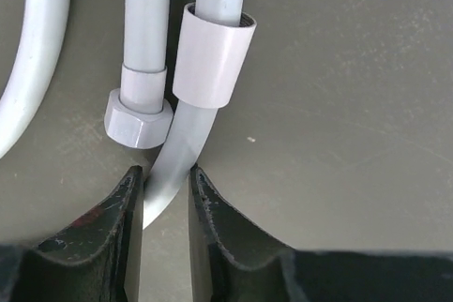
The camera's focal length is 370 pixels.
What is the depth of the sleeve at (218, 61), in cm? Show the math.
Actual span ≈ 1.9 cm
Endpoints: (178, 54), (241, 65)
Apparent span = √((241 − 178)² + (65 − 54)²) = 64 px
Distance = focal length × actual span ÷ apparent span = 370 × 1.9 ÷ 64 = 11.0 cm
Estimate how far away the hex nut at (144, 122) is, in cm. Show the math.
Actual span ≈ 2.3 cm
Endpoints: (105, 114), (168, 128)
Apparent span = √((168 − 105)² + (128 − 114)²) = 65 px
Distance = focal length × actual span ÷ apparent span = 370 × 2.3 ÷ 65 = 13.1 cm
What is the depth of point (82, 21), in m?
0.132
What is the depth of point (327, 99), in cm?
13.5
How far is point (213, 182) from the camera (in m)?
0.159
